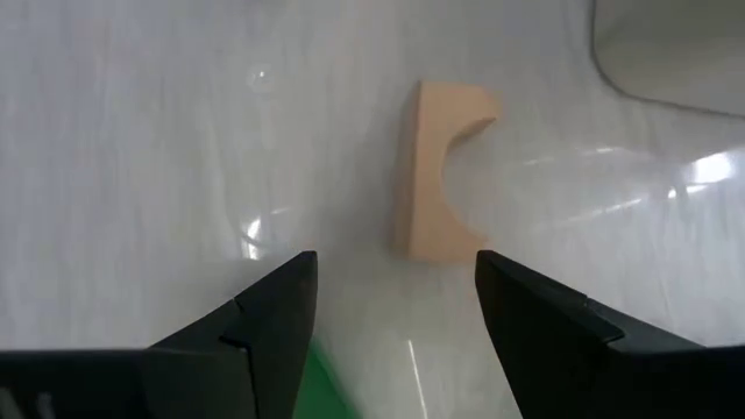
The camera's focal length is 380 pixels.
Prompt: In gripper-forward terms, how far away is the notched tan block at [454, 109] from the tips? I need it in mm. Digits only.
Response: 42

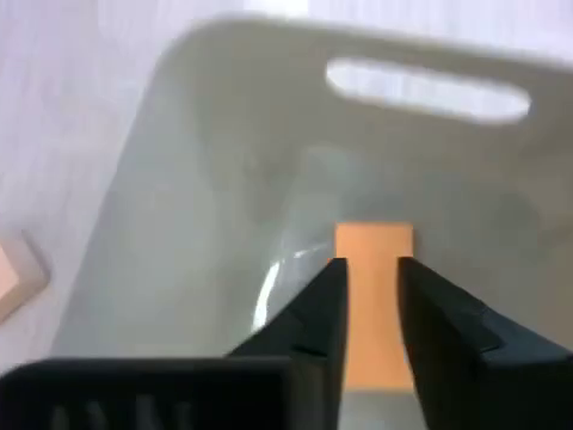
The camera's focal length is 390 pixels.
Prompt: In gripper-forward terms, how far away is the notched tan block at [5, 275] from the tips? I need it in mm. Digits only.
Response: 55

